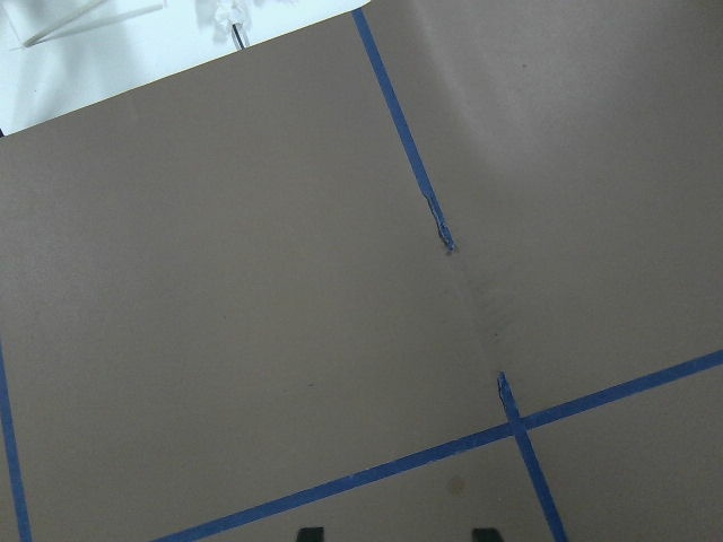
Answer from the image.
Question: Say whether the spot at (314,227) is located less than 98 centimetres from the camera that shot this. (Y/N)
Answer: Y

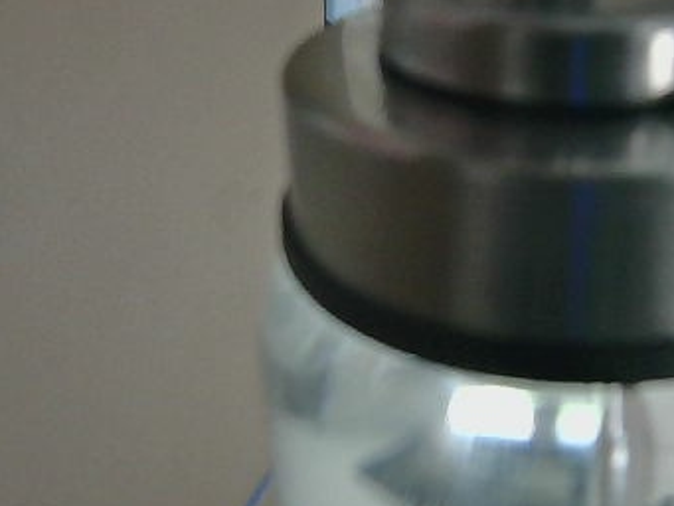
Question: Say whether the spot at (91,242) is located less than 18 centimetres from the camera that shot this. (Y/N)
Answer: N

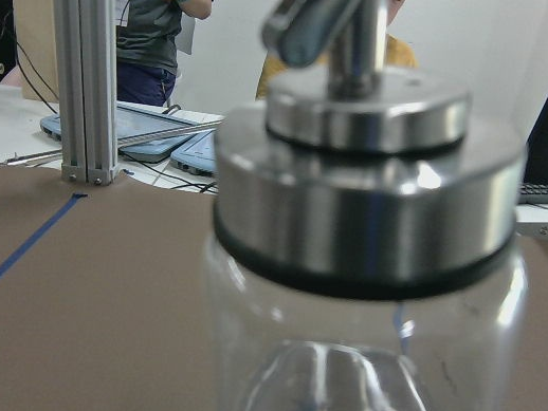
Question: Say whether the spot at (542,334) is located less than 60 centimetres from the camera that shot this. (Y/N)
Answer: Y

